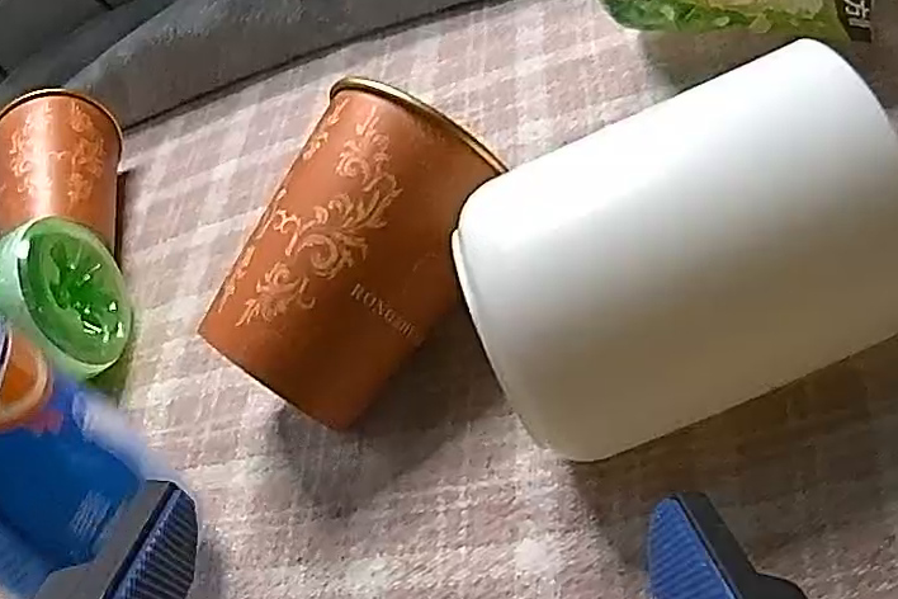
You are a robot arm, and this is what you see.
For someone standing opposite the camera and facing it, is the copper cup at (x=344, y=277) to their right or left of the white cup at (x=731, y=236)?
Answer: Right
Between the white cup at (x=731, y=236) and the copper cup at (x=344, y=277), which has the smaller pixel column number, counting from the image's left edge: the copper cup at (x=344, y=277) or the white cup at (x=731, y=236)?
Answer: The copper cup
